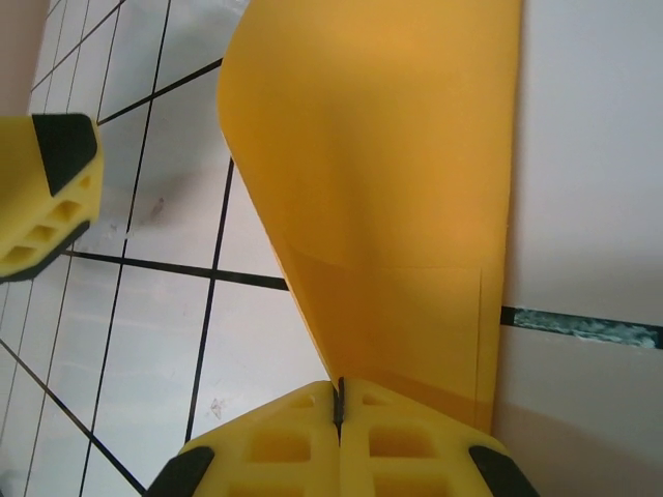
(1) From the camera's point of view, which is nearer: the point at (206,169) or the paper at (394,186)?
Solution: Looks like the paper at (394,186).
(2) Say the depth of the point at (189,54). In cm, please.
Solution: It's about 22.0cm away.
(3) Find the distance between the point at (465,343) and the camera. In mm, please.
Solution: The depth is 94mm.
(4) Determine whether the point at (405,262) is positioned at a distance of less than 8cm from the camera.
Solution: no
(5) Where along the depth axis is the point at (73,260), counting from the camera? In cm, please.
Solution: Depth: 30.1cm.
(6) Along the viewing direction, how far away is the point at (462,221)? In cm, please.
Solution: 9.9cm from the camera.
